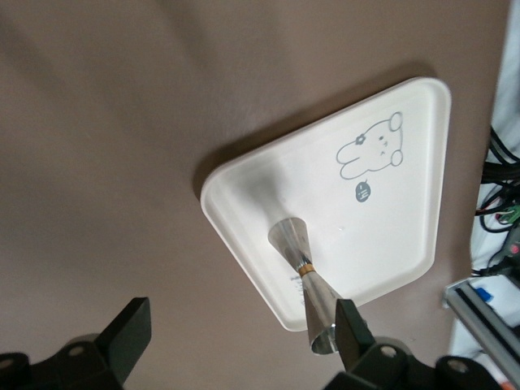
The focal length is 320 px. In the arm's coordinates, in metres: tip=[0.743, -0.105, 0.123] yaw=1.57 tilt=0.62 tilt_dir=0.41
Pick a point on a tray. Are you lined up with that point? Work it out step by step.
Tray: at (390, 162)
Where the gripper would land if it went straight down: (208, 192)
Gap right in the image ≈ 0.171 m
Gap up in the image ≈ -0.006 m, ignoring height (the point only appears above the landing spot because of the viewpoint)
Image right, in the arm's axes = (cos(yaw), sin(yaw)) = (cos(1.57), sin(1.57)) = (0.001, 1.000)
Image up, in the arm's axes = (-sin(yaw), cos(yaw)) = (-1.000, 0.001)
Move = gap right * image right + gap up * image up = 0.171 * (0.001, 1.000) + (-0.006) * (-1.000, 0.001) = (0.006, 0.171) m
Goal = tip + move = (0.743, -0.105) + (0.006, 0.171) = (0.749, 0.066) m
Length of the move = sqrt(0.006^2 + 0.171^2) = 0.171 m
Lined up (within 0.02 m)? 0.171 >= 0.02, so no
